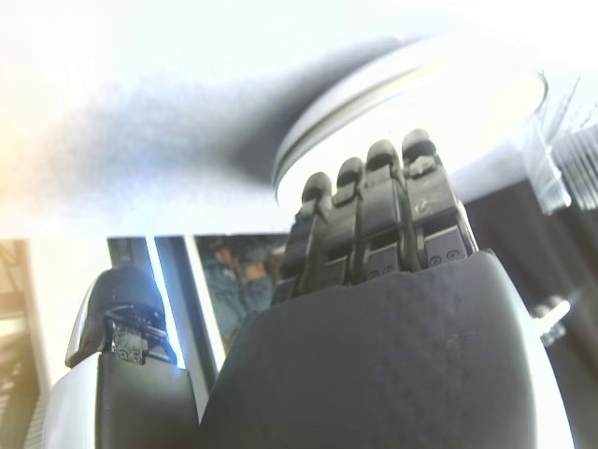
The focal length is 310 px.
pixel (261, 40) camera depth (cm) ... 13.3
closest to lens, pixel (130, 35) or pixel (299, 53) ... pixel (130, 35)
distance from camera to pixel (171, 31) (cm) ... 11.4
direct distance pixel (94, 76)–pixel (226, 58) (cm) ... 5.3
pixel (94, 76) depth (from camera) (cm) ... 12.0
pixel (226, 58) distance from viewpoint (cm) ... 13.6
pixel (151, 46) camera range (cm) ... 11.7
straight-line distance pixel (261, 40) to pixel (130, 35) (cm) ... 5.1
